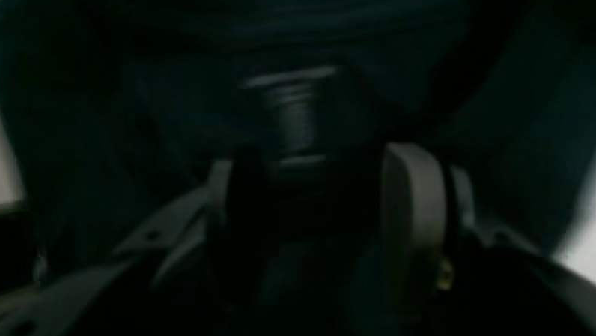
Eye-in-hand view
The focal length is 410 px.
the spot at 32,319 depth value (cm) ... 6.3
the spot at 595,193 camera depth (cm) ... 11.6
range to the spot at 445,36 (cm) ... 12.7
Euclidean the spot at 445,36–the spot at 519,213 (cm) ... 6.0
